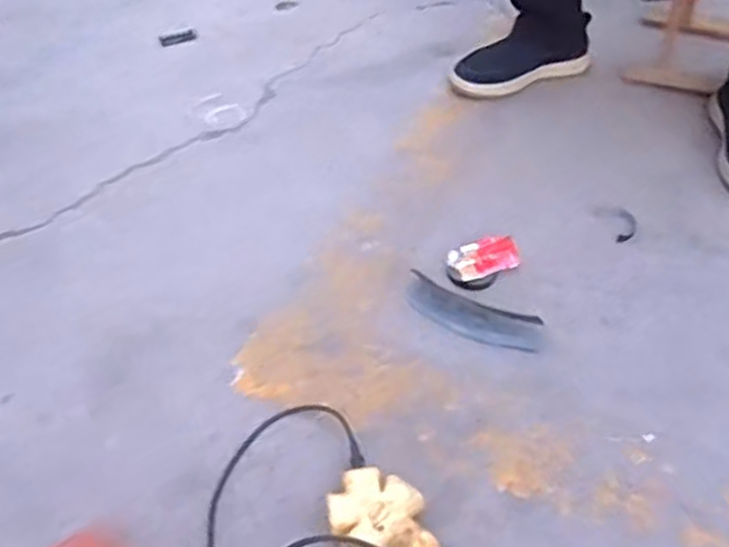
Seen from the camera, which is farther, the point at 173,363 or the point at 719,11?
the point at 719,11

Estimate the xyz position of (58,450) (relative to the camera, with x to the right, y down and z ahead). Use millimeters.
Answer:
(-327, 188, 845)

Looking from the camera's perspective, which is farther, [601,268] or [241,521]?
[601,268]

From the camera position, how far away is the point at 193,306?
3.357 feet

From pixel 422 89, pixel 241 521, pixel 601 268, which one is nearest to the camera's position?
pixel 241 521

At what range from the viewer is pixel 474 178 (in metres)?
1.160

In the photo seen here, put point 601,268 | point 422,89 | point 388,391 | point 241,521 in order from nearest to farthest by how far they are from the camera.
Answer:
1. point 241,521
2. point 388,391
3. point 601,268
4. point 422,89

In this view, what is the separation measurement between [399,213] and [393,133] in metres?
0.215

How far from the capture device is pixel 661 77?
4.192 feet

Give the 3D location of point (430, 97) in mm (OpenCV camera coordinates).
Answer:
(115, -308, 1313)

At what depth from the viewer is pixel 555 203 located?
1099 millimetres

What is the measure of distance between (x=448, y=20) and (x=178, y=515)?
3.543 feet

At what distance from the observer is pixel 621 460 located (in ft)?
2.708

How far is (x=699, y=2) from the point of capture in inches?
55.43

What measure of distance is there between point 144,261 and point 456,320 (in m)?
0.436

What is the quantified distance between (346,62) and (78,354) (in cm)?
73.0

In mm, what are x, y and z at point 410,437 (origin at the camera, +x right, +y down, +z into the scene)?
(50, 177, 842)

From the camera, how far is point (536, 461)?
819 millimetres

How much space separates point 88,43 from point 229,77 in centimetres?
30.3

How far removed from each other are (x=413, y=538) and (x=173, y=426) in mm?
303

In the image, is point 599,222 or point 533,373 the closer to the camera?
point 533,373

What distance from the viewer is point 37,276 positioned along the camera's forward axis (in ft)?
3.356

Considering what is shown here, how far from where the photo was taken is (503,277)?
3.299 ft
